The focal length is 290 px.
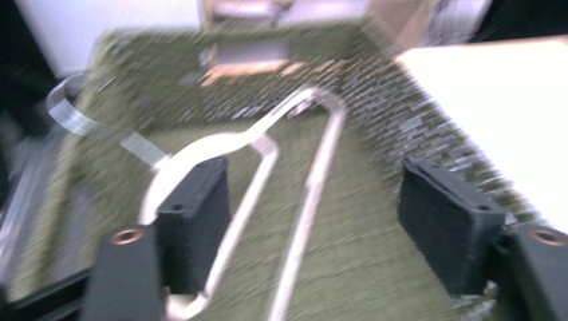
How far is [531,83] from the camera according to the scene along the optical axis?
47.4cm

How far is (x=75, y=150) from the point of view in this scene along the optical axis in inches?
6.86

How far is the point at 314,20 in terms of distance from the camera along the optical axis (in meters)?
0.303

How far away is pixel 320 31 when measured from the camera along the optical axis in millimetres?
304

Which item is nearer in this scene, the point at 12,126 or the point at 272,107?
the point at 272,107

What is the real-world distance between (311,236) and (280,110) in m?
0.166

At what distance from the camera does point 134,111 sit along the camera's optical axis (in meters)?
0.313

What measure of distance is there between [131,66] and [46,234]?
198 millimetres

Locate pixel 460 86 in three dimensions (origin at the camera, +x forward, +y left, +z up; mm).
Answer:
(455, -277, 117)

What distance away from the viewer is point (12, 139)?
1.078 metres

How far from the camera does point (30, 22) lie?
101.7cm

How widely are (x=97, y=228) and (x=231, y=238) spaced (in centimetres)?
10.7

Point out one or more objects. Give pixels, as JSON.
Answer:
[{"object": "hanger", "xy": [315, 174]}]

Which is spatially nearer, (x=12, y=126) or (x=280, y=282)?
(x=280, y=282)

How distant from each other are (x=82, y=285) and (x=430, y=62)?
0.601 m

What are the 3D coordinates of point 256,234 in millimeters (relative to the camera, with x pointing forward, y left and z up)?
(265, 25, -68)

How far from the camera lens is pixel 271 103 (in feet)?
1.162

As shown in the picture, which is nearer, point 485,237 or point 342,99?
point 485,237
